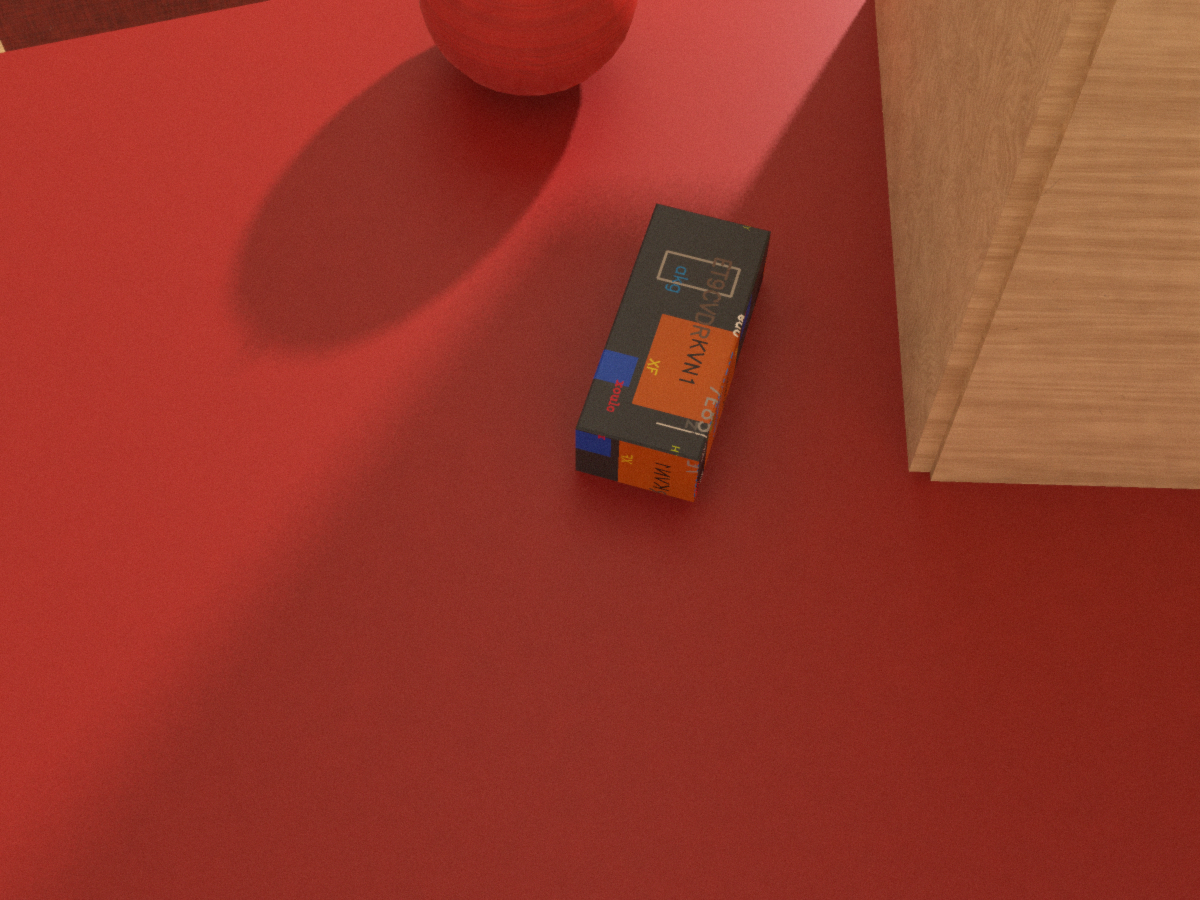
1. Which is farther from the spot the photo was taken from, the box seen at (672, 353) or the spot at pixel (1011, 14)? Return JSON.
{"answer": "box seen at (672, 353)"}
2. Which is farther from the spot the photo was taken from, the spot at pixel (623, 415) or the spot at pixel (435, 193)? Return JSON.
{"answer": "spot at pixel (435, 193)"}
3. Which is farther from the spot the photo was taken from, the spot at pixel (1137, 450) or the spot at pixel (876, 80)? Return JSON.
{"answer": "spot at pixel (876, 80)"}
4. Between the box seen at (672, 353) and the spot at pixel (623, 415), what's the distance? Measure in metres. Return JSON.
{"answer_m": 0.029}
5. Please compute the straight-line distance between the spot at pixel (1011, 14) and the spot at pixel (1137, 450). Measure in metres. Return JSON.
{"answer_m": 0.170}
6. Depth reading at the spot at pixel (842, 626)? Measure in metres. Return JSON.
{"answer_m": 0.538}
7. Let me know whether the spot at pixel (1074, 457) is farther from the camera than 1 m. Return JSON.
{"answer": false}
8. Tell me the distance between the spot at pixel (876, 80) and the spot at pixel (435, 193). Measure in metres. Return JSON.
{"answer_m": 0.181}
